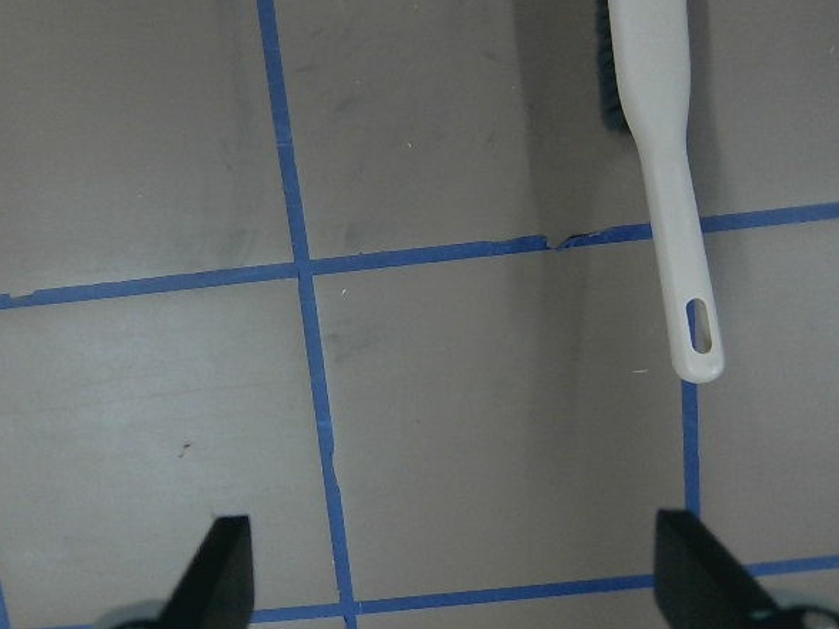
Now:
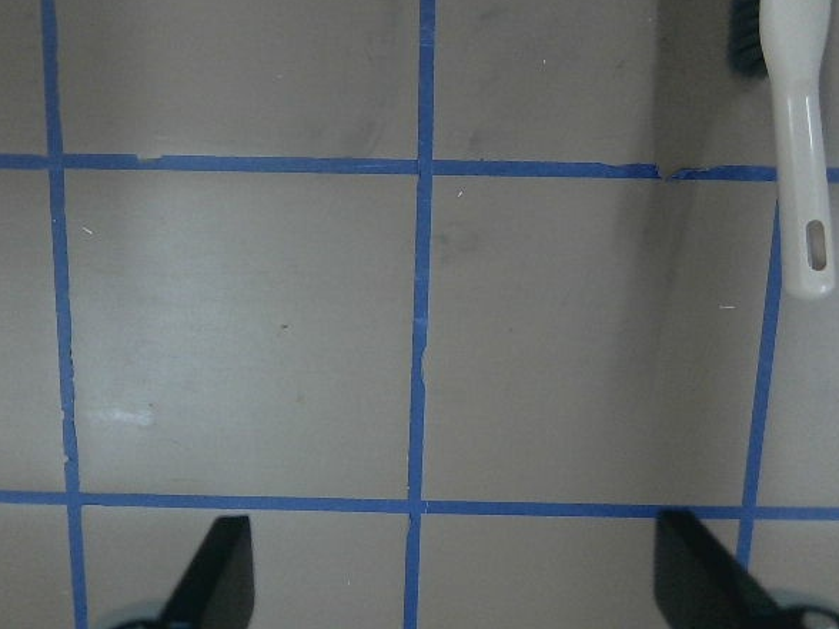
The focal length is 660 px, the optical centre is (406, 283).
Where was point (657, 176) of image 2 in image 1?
[546, 247]
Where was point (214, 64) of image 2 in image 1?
[72, 193]
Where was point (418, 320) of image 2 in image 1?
[322, 423]
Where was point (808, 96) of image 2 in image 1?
[676, 164]
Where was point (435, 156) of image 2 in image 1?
[312, 255]
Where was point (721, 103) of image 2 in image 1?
[603, 163]
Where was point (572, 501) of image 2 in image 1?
[510, 585]
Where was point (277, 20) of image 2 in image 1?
[128, 140]
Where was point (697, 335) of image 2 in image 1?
[613, 403]
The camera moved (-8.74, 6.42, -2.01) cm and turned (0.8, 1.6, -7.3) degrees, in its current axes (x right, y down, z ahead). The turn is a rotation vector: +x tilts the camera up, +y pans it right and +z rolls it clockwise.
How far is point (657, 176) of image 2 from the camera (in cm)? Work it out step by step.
Match in image 1: (546, 247)
Lens distortion: small
Without the rotation = (546, 247) rotated by (-0.8, -1.6, 7.3) degrees = (530, 273)
Shift in x = 530 − 657 = -127 px
Pixels from centre = 530 − 406 = 124 px
Depth = (focal length × move right − pixels from centre × move ahead) ÷ shift = (660 × (-8.74) − 124 × (-2.01)) ÷ (-127) = (-5768.4 − (-249.24)) ÷ (-127) = -5519.16 ÷ (-127) = 43.5 cm
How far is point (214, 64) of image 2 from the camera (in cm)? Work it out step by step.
Match in image 1: (72, 193)
Lens distortion: small
Without the rotation = (72, 193) rotated by (-0.8, -1.6, 7.3) degrees = (63, 158)
Shift in x = 63 − 214 = -151 px
Pixels from centre = 63 − 406 = -343 px
Depth = (focal length × move right − pixels from centre × move ahead) ÷ shift = (660 × (-8.74) − (-343) × (-2.01)) ÷ (-151) = (-5768.4 − 689.43) ÷ (-151) = -6457.83 ÷ (-151) = 42.8 cm
